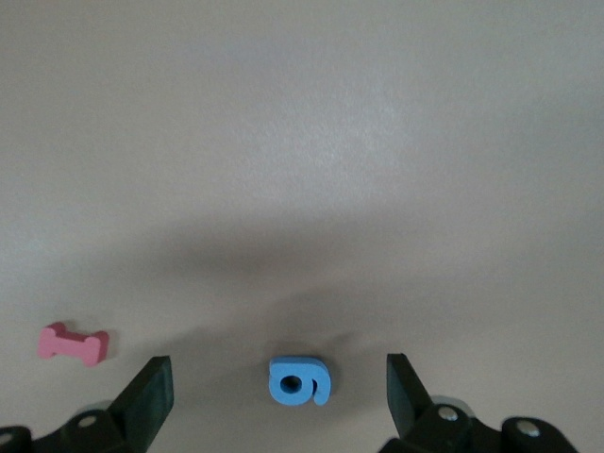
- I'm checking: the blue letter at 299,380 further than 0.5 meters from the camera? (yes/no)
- no
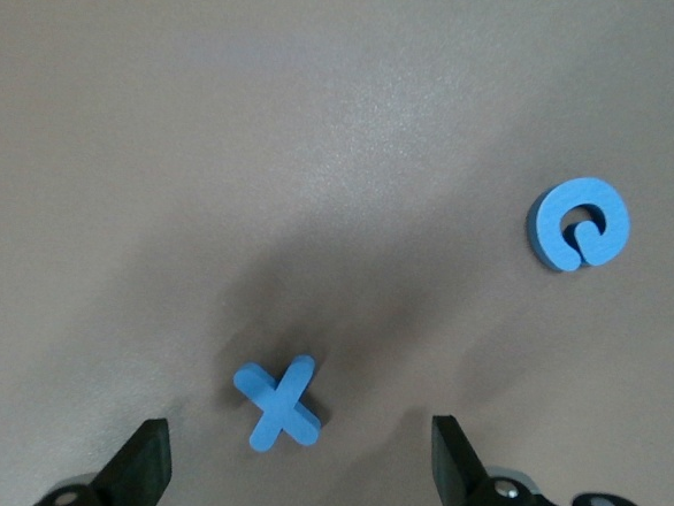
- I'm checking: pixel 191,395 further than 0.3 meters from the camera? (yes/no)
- no
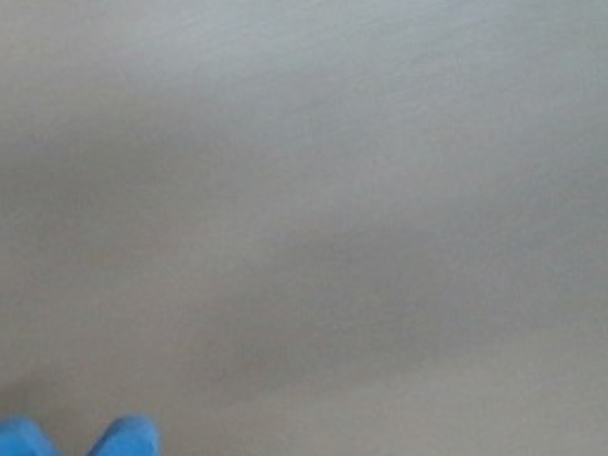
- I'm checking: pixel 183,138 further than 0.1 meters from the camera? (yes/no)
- yes
